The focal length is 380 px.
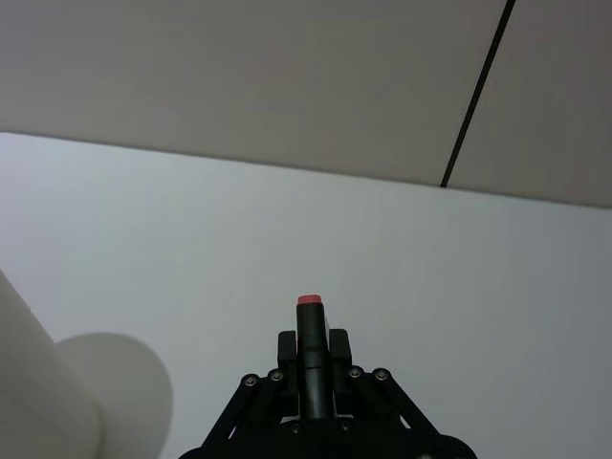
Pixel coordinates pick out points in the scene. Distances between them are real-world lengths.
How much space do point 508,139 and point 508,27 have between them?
3.10 inches

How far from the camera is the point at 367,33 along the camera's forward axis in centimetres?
22.6

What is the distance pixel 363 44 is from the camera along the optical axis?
23.1 cm

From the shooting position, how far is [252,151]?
1.033ft

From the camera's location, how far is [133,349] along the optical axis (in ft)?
0.731

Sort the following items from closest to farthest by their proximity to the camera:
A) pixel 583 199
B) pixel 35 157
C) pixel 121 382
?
pixel 121 382 → pixel 583 199 → pixel 35 157

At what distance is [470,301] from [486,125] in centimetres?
12.1

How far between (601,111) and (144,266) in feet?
1.031

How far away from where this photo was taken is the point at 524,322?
0.235m

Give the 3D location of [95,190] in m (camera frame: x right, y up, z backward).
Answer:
(-0.168, 0.032, -0.302)

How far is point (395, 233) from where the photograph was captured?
27.3 centimetres

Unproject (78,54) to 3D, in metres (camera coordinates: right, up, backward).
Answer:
(-0.165, 0.128, -0.274)

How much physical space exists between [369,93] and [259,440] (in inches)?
8.73

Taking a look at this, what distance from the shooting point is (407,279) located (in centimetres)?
25.2

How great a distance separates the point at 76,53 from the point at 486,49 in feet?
0.919

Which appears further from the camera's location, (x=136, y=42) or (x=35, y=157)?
(x=35, y=157)

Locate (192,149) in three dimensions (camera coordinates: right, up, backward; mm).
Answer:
(-95, 69, -325)

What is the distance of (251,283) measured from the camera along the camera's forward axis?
250 millimetres

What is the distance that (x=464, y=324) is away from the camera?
0.767 ft

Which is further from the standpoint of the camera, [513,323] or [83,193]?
[83,193]

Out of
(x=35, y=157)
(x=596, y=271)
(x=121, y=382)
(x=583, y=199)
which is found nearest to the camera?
(x=121, y=382)

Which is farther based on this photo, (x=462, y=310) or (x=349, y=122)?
(x=349, y=122)

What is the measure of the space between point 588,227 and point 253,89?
0.264m
